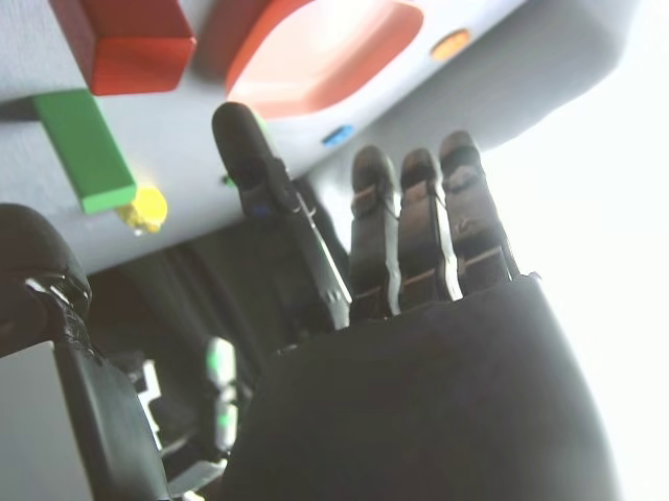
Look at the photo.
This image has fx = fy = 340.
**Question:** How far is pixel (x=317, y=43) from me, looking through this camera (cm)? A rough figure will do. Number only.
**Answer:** 25

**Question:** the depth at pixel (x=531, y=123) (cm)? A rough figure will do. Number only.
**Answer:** 41

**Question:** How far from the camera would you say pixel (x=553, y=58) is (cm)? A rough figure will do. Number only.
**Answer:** 36

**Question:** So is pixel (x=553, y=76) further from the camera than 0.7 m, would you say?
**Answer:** Nope.

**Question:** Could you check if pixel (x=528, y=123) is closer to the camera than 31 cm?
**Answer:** Nope.

